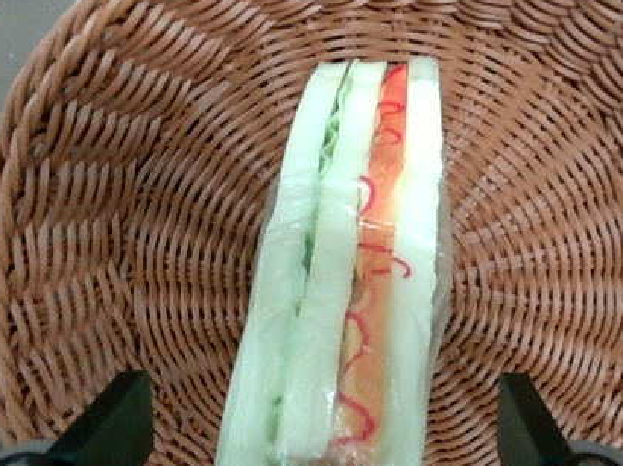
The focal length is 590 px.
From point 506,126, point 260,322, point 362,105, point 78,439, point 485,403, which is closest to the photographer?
point 78,439

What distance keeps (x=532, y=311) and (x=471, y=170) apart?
64 mm

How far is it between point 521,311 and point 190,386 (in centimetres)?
14.3

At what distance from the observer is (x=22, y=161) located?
21.1cm

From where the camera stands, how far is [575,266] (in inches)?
9.06

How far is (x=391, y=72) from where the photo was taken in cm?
20.2

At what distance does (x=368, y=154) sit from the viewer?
0.597ft

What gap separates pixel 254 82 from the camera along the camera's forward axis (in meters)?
0.233

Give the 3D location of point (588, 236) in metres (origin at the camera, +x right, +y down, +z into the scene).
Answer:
(0.113, 0.001, 0.230)

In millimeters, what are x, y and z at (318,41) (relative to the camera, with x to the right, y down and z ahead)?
(3, -76, 229)

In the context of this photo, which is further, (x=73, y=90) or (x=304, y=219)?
(x=73, y=90)

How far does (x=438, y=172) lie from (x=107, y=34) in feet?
0.394

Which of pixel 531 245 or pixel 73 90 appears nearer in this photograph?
pixel 73 90

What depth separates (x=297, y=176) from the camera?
18.2 centimetres

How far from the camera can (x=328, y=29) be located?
22.8 centimetres

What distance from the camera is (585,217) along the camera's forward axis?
0.228m

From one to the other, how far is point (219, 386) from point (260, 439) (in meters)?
0.124

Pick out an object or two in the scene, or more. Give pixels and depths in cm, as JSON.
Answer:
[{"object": "sandwich", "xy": [341, 305], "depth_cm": 15.5}, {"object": "basket", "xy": [611, 96], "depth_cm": 21.4}]
